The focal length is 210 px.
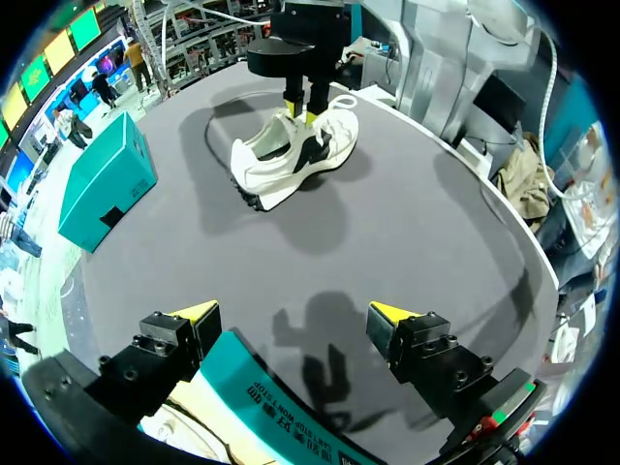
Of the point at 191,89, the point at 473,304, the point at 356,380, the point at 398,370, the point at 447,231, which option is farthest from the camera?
the point at 191,89

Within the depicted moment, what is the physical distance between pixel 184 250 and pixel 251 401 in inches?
10.94

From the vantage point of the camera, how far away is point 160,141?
0.490 meters

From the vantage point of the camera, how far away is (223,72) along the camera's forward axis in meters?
0.728

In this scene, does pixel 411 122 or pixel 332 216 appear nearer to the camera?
pixel 332 216

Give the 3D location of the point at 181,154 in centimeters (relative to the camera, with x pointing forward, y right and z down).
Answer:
(44.3, -32.0, -20.3)

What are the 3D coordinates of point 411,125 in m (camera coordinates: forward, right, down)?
(0.453, 0.296, -0.293)

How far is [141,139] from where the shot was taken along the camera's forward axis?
47.6cm

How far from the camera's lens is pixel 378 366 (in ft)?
0.766

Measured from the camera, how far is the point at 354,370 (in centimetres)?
23.4

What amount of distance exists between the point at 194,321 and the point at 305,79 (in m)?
0.780

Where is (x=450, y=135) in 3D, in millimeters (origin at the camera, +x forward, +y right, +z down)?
(661, 655, -430)

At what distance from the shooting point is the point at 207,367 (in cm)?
14.1

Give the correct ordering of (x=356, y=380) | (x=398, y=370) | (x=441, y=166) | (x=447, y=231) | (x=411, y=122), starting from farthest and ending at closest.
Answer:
1. (x=411, y=122)
2. (x=441, y=166)
3. (x=447, y=231)
4. (x=356, y=380)
5. (x=398, y=370)

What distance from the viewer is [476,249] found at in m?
0.295

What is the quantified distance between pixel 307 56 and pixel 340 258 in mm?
271

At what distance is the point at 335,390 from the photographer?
222 millimetres

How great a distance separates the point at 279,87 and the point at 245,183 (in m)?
0.496

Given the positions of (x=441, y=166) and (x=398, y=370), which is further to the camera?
(x=441, y=166)

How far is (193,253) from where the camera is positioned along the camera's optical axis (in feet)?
1.059

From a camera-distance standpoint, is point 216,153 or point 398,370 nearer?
point 398,370

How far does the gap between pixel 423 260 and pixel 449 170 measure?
0.252 m

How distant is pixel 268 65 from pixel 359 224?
0.877 feet
